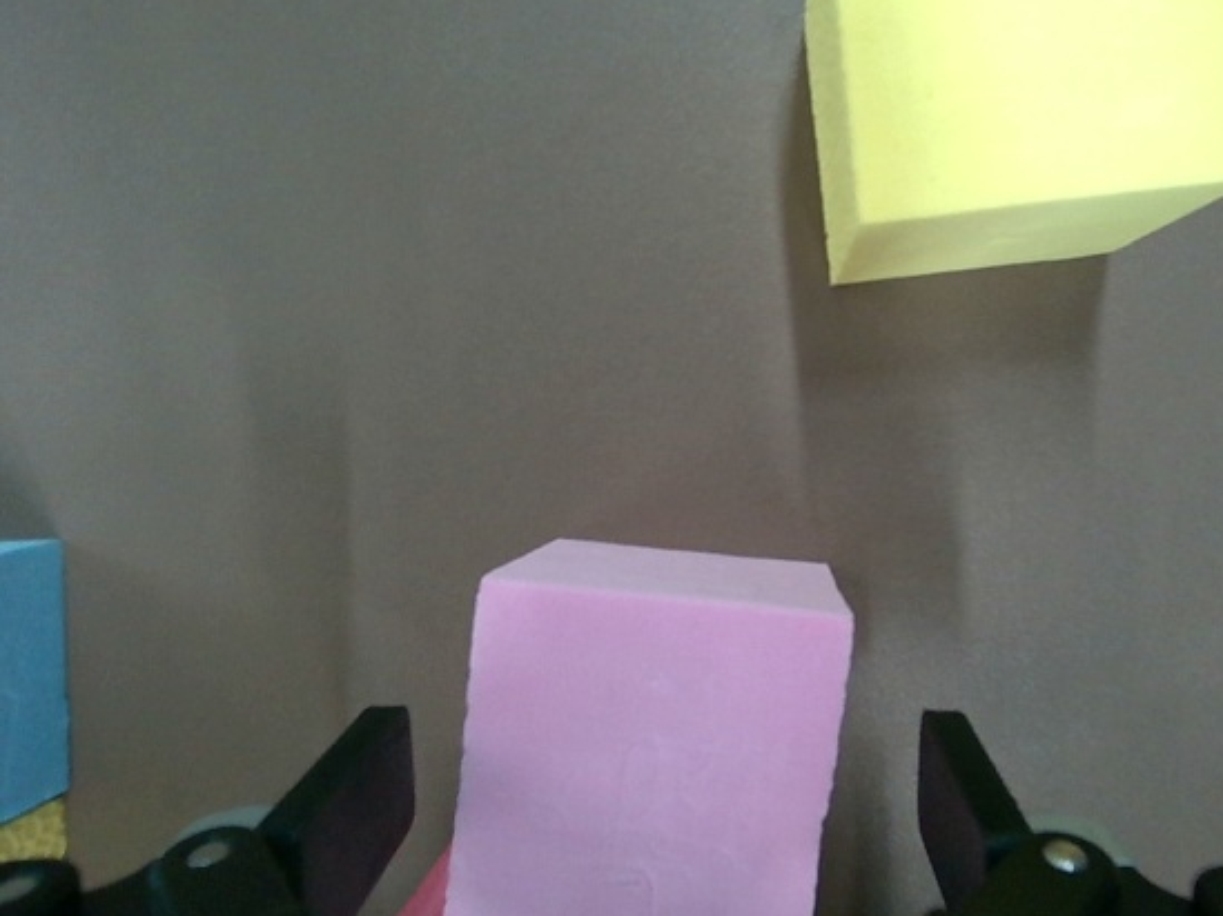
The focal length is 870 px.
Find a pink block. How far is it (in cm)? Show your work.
Location: (656, 700)
Endpoints: (463, 737), (831, 773)
Size in the image = sqrt((831 - 463)^2 + (773 - 737)^2) = 370 px
Real size: about 5.8 cm
Distance from the camera = focal length * real size / size in the image = 870 * 5.8 / 370 = 13.6 cm
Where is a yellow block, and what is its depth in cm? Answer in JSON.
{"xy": [1032, 65], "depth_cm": 13.2}
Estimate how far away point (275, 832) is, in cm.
11.5
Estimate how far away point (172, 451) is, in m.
0.202
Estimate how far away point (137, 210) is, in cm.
20.2
